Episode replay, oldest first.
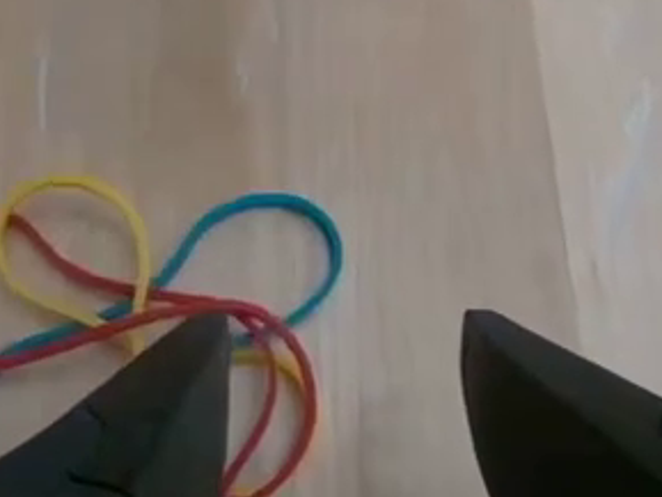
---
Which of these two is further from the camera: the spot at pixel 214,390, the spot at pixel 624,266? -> The spot at pixel 624,266.
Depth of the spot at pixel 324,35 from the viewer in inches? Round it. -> Approx. 7 inches.
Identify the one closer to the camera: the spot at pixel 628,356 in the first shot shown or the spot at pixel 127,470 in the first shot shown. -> The spot at pixel 127,470 in the first shot shown.
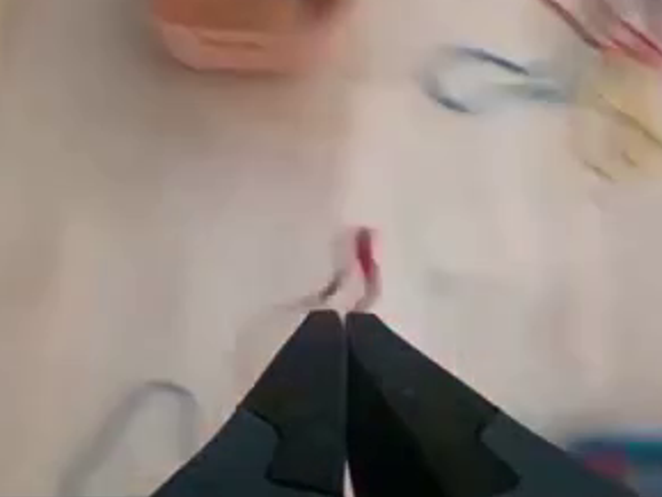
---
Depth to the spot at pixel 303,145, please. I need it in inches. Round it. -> Approx. 15 inches.
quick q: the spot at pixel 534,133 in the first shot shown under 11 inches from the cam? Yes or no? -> Yes.
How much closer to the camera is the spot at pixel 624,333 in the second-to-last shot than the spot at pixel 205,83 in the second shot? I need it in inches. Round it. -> 9 inches.
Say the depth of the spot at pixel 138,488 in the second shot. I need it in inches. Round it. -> Approx. 13 inches.
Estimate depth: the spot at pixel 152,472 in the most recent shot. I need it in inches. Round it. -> Approx. 13 inches.
